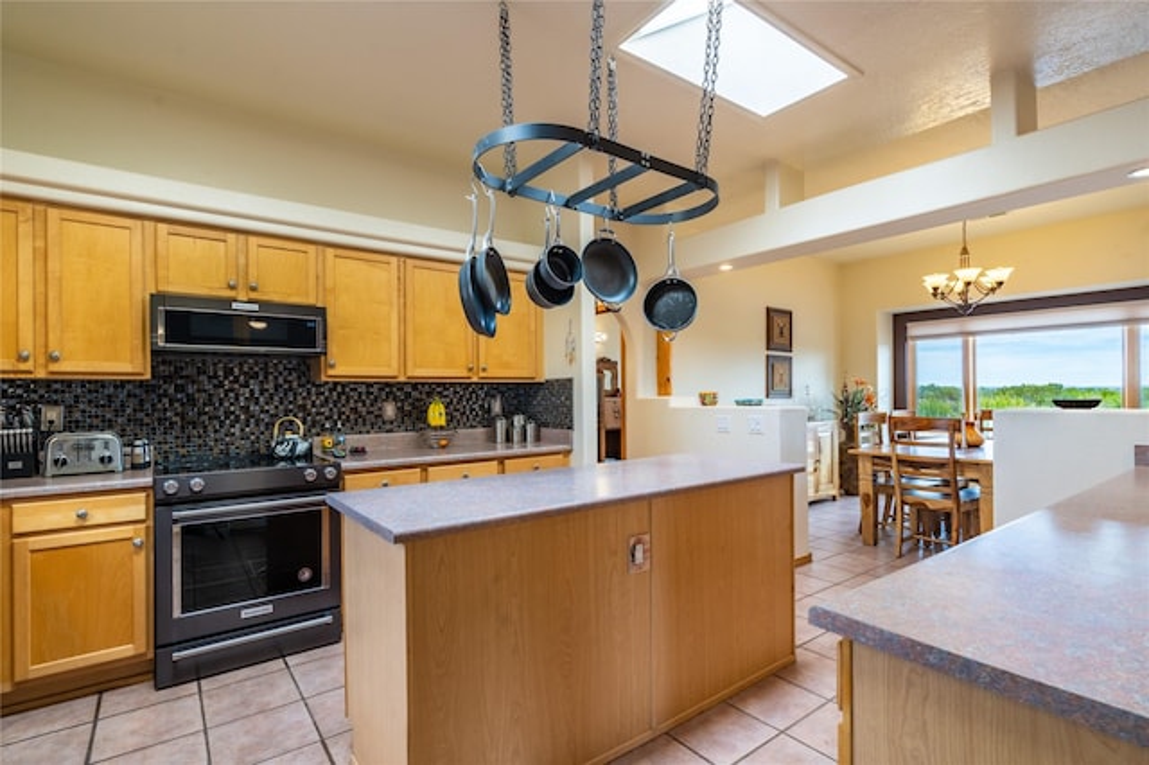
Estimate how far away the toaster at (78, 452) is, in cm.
266.2
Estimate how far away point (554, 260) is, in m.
2.19
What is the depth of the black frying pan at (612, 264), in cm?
228.1
